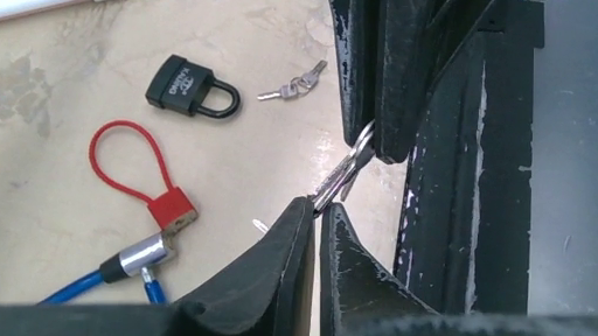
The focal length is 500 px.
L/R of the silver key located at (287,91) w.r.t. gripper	left
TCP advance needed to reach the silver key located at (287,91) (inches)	12
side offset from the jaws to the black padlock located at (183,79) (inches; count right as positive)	-6
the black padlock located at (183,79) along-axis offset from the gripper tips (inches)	11
